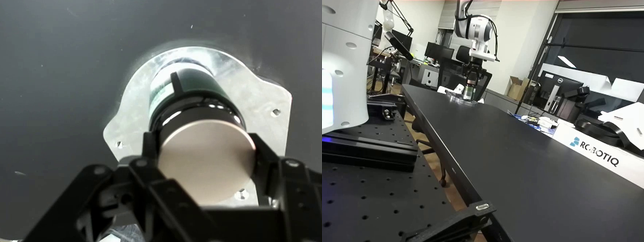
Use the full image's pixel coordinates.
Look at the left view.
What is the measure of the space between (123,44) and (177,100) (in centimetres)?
12.9

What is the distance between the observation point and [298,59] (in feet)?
0.851

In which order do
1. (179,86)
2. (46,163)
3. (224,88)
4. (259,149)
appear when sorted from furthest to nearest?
(46,163), (224,88), (179,86), (259,149)

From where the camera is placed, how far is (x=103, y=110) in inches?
11.60

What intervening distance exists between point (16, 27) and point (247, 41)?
230 mm

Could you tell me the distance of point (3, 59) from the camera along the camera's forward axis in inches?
11.05

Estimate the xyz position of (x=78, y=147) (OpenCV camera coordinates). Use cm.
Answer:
(-9.9, 3.2, 31.8)

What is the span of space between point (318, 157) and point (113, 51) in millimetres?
249

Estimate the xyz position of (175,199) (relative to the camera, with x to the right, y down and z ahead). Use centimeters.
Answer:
(0.5, 2.7, 9.2)

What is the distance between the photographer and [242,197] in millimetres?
305

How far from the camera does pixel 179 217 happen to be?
0.270ft

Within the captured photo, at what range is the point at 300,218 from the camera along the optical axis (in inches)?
3.24

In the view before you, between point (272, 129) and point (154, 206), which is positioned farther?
point (272, 129)

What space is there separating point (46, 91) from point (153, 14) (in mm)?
143

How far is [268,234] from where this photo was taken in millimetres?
85

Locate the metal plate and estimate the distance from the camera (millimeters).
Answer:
(135, 114), 271 millimeters

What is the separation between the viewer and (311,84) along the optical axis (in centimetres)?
26.6

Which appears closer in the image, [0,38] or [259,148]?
[259,148]
